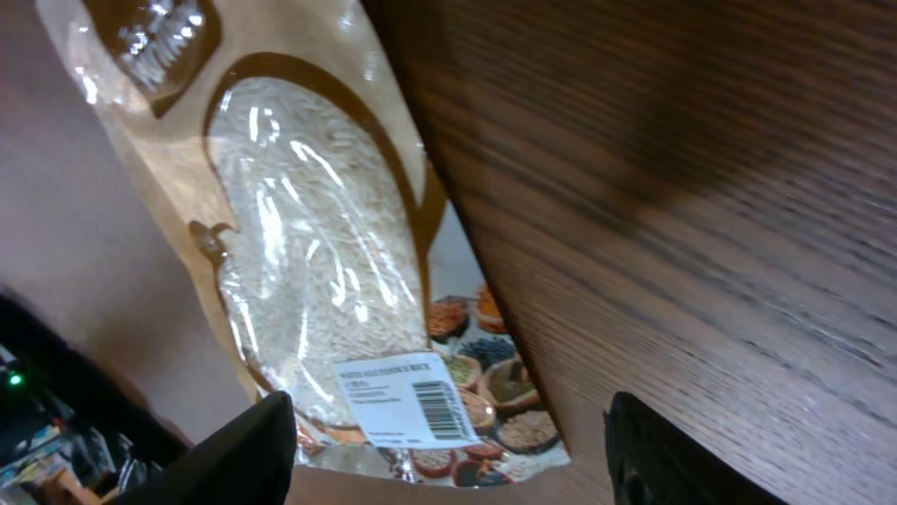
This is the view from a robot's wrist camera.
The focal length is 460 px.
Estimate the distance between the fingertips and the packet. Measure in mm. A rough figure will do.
109 mm.
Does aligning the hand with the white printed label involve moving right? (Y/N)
N.
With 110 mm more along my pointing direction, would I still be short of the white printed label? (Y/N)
N.
